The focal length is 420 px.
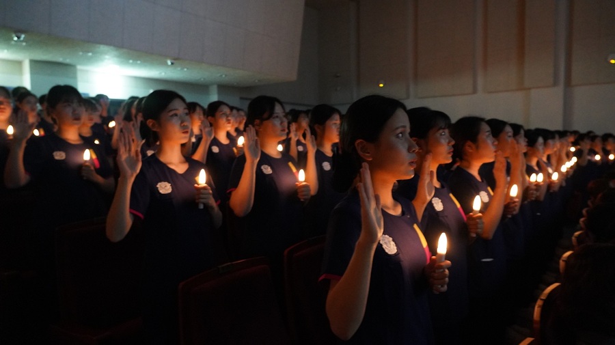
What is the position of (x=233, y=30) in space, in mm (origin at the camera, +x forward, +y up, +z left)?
(9227, 3103, 1619)

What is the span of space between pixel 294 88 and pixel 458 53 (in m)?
5.36

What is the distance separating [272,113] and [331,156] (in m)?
0.87

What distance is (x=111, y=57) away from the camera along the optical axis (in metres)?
7.92

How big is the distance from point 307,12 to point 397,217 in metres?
14.4

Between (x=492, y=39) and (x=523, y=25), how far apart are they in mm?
789

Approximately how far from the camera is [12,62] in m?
8.12

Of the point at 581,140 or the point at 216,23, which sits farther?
the point at 216,23

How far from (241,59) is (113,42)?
10.3ft

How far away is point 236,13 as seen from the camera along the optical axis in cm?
927

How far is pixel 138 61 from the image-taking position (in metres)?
8.36

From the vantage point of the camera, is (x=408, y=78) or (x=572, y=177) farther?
(x=408, y=78)

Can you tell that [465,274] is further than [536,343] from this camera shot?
Yes

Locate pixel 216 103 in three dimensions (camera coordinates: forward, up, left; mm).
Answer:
(4469, 730, 965)

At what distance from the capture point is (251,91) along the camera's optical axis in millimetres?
13086

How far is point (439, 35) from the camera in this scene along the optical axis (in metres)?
12.1

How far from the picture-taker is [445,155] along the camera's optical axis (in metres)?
1.96

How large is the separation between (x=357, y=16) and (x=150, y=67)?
25.1 feet

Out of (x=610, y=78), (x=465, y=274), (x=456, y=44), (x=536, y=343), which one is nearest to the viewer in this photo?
(x=536, y=343)

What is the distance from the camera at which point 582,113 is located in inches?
402

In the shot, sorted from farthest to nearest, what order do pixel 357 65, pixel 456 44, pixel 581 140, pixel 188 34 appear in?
pixel 357 65 → pixel 456 44 → pixel 188 34 → pixel 581 140

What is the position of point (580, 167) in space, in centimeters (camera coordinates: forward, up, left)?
(624, 8, -403)

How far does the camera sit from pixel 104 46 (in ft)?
22.5
